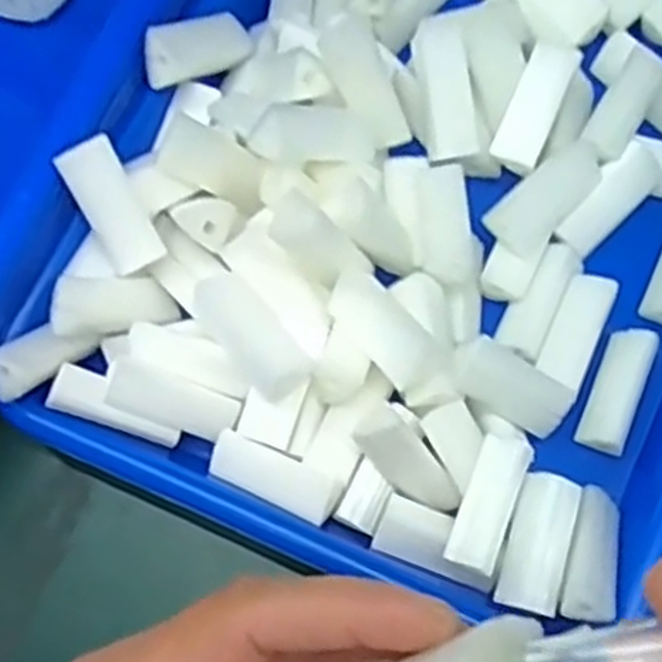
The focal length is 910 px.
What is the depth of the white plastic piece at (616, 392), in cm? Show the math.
Endpoints: (638, 329), (596, 450)
Actual size ≈ 4.7 cm
Apparent size = √((638 − 596)² + (450 − 329)²) = 128 px
Distance = focal length × actual size ÷ apparent size = 910 × 4.7 ÷ 128 = 33.4 cm
